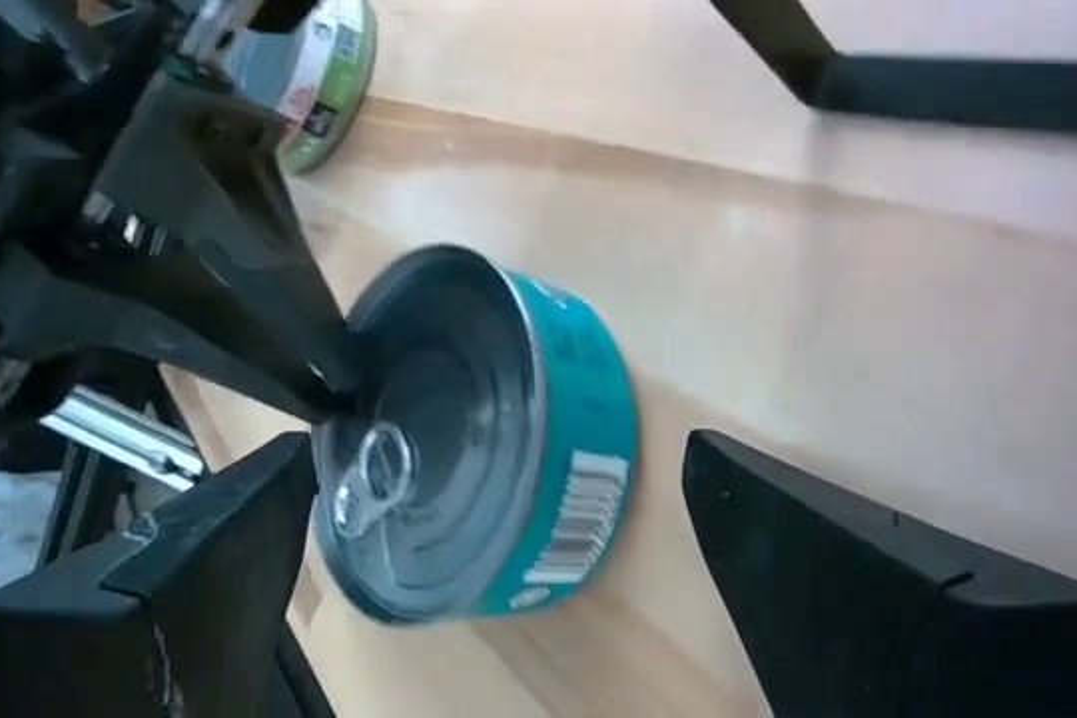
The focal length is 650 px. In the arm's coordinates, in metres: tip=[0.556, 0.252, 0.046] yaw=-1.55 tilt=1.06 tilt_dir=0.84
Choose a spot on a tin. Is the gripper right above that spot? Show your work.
Tin: at (479, 457)
Where the gripper would land: (577, 472)
Gap right in the image ≈ -0.022 m
Gap up in the image ≈ 0.004 m
Image right, in the arm's axes = (cos(yaw), sin(yaw)) = (cos(-1.55), sin(-1.55)) = (0.021, -1.000)
Image up, in the arm's axes = (-sin(yaw), cos(yaw)) = (1.000, 0.021)
Move = gap right · image right + gap up · image up = -0.022 · (0.021, -1.000) + 0.004 · (1.000, 0.021) = (0.004, 0.022) m
Target = tip + move = (0.556, 0.252) + (0.004, 0.022) = (0.560, 0.274) m
Length of the move = √(0.004² + 0.022²) = 0.022 m
Lined up (within 0.02 m)? 0.022 ≥ 0.02, so no
